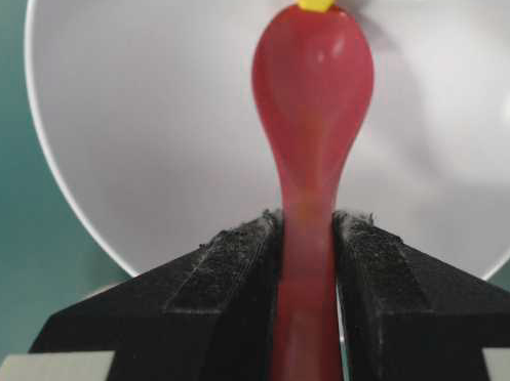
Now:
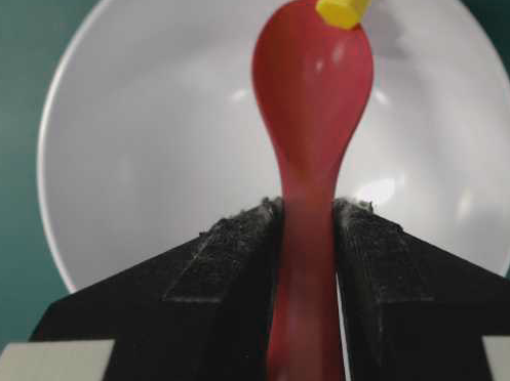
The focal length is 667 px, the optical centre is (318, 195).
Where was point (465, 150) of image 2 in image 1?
out of view
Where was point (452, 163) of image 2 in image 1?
[500, 47]
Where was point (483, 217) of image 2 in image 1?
out of view
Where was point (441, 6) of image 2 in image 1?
out of view
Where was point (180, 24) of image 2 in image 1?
out of view
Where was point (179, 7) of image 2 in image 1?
out of view
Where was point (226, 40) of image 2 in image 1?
out of view
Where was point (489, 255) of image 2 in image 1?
out of view
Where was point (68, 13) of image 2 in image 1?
out of view
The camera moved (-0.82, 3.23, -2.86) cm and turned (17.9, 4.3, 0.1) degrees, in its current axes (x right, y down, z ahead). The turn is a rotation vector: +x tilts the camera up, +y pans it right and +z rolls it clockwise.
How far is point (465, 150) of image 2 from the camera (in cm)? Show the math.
Match in image 1: out of view, so can't triangulate
Depth by eye ≈ 24.0 cm
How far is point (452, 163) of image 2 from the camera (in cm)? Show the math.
Match in image 1: (500, 47)
Lens distortion: small
Without the rotation = (500, 47) rotated by (-17.9, -4.3, -0.1) degrees = (444, 258)
Parallax in y = 258 − 163 = 95 px
Pixels from centre = 258 − 195 = 63 px
Depth = (focal length × move down − pixels from centre × move ahead) / parallax = (667 × 3.23 − 63 × (-2.86)) / 95 = (2154.41 − (-180.18)) / 95 = 2334.59 / 95 = 24.6 cm
